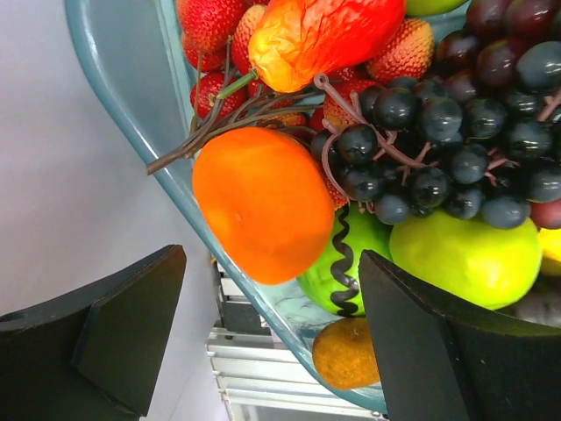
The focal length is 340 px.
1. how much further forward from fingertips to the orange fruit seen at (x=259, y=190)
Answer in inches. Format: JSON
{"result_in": 1.0}
